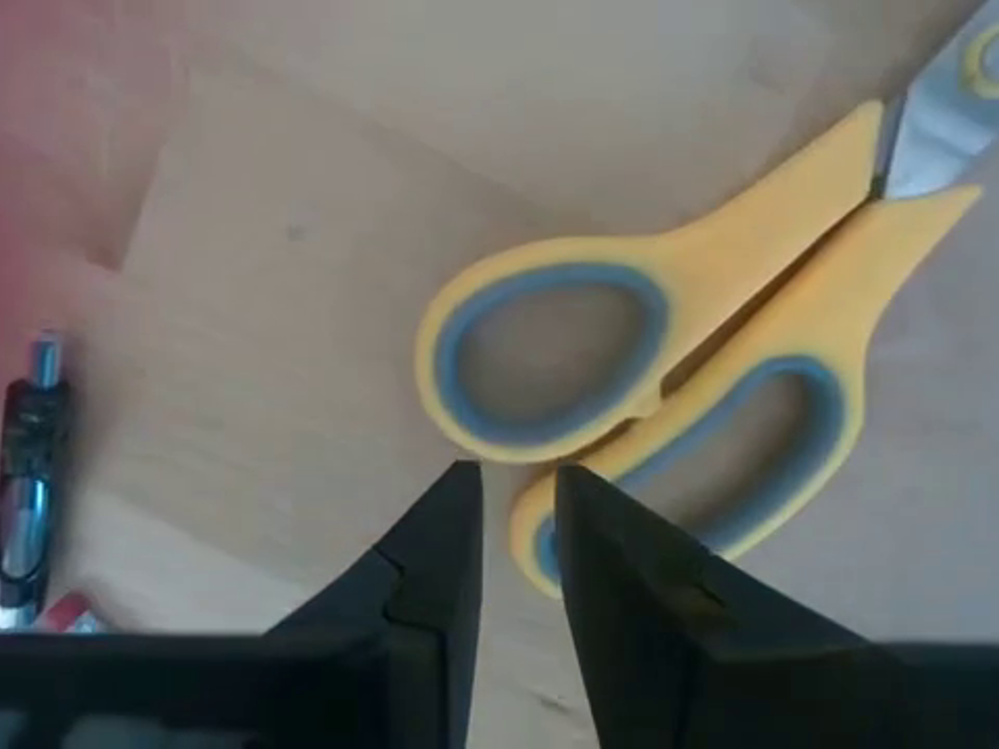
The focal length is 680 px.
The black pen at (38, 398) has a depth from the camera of 0.131 meters.
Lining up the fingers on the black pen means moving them 0.092 meters to the left and 0.006 meters up.
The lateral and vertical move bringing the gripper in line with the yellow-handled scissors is 0.060 meters to the right and 0.043 meters up.
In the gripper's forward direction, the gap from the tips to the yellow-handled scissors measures 0.023 meters.
